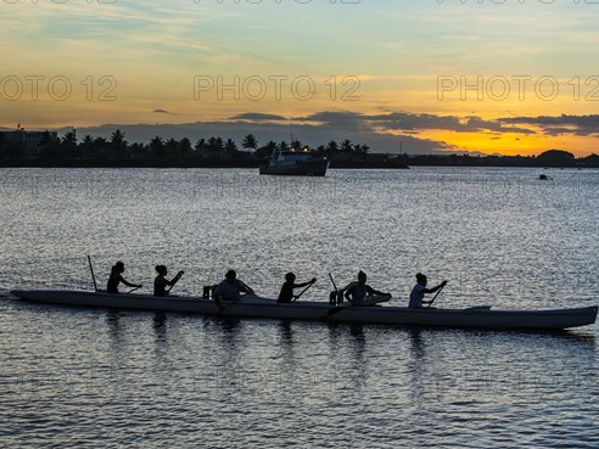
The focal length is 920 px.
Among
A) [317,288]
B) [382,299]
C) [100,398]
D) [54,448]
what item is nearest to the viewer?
[54,448]

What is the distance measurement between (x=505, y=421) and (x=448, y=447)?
2.48m

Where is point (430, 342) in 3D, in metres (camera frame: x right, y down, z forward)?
(4.37, 3.94, 30.78)

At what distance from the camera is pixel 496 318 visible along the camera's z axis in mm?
32519

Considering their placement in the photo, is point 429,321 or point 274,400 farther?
point 429,321

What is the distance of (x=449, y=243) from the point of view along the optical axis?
74094mm

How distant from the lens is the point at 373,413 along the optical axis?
22679 millimetres

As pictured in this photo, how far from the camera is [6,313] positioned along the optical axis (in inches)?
1400

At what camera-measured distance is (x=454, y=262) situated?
196 ft

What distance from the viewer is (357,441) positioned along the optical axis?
2056 cm

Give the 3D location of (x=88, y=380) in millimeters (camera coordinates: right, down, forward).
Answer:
(-5793, 4275, 25428)

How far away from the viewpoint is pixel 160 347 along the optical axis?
29.9 meters

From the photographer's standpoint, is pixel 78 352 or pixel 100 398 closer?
pixel 100 398

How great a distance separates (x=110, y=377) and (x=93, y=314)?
33.5 ft

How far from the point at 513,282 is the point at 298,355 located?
2378cm

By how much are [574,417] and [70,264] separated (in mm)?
38025

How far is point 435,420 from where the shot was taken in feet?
72.5

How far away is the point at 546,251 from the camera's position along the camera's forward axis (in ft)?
228

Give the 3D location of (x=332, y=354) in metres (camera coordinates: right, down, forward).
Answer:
(1.06, 4.12, 29.20)

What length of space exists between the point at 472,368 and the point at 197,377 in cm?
811

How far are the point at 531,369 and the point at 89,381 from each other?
12762 millimetres

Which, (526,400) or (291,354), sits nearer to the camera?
(526,400)

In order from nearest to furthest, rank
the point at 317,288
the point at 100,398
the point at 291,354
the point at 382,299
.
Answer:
the point at 100,398, the point at 291,354, the point at 382,299, the point at 317,288
